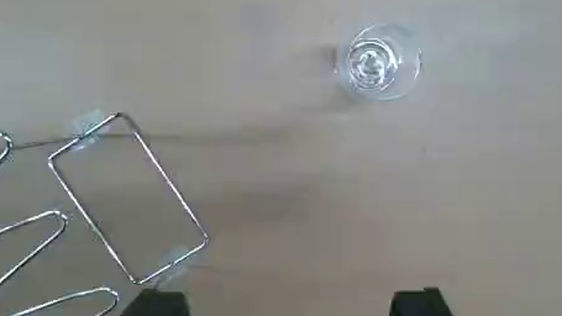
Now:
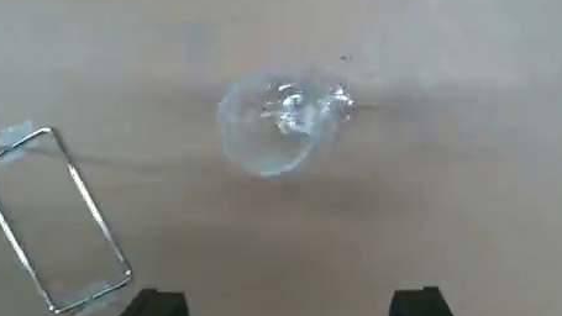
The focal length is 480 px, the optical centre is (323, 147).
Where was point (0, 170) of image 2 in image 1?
[74, 158]
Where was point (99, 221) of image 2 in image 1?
[177, 193]
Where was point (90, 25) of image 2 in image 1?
[159, 17]
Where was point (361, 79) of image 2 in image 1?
[401, 45]
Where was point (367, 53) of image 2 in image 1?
[405, 23]
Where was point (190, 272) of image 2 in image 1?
[264, 227]
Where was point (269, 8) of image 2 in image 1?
out of view
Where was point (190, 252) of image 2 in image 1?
[263, 209]
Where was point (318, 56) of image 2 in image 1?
[364, 28]
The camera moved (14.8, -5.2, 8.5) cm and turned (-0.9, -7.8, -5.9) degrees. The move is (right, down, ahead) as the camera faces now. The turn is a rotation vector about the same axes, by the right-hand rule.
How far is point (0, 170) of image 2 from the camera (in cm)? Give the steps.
Same point in image 1: (74, 158)
Lens distortion: small
Corrected for the turn = (74, 158) rotated by (0.9, 7.8, 5.9) degrees = (152, 129)
Parallax in x = 152 - 0 = 152 px
Pixels from centre = 152 - 323 = -171 px
Depth = (focal length * move right - pixels from centre * move ahead) / parallax = (480 * 14.8 - (-171) * 8.5) / 152 = (7104 - (-1453.5)) / 152 = 8557.5 / 152 = 56.3 cm
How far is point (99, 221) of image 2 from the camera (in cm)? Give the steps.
Same point in image 1: (177, 193)
Lens distortion: small
Corrected for the turn = (177, 193) rotated by (0.9, 7.8, 5.9) degrees = (243, 173)
Parallax in x = 243 - 99 = 144 px
Pixels from centre = 243 - 323 = -80 px
Depth = (focal length * move right - pixels from centre * move ahead) / parallax = (480 * 14.8 - (-80) * 8.5) / 144 = (7104 - (-680)) / 144 = 7784 / 144 = 54.1 cm
